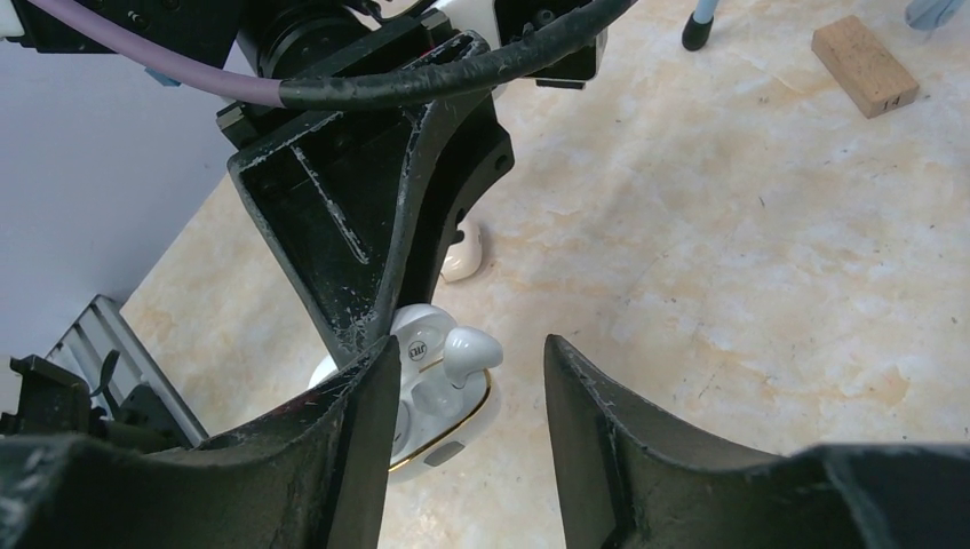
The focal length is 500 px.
the depth at the gold-rimmed case near 452,418? Roughly is fine. Use a full sentence.
Answer:
The depth of the gold-rimmed case near 452,418 is 15 centimeters.
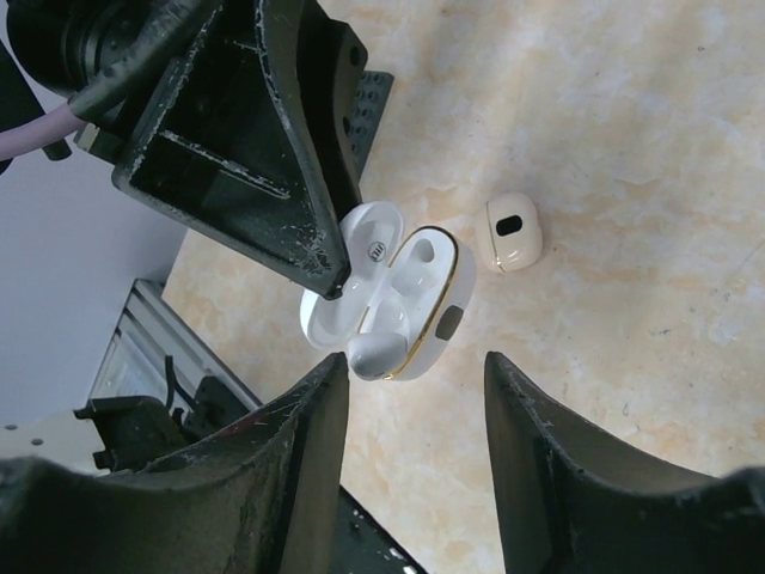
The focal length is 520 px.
the depth at the white earbud? Roughly is fine. Use a full sentence.
Answer:
The depth of the white earbud is 16 centimeters.
